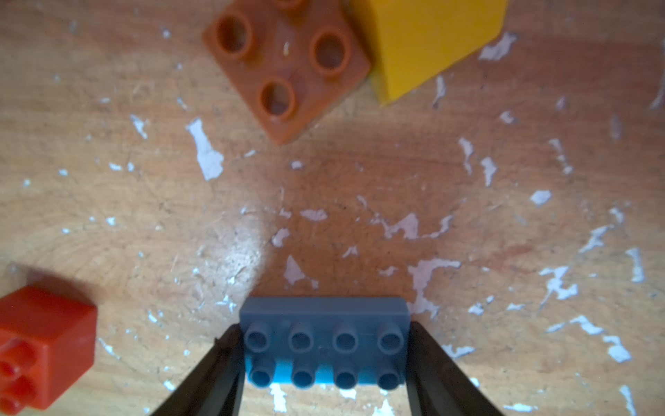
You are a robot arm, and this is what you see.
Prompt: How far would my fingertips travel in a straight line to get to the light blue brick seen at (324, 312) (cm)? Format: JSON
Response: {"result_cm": 1.8}

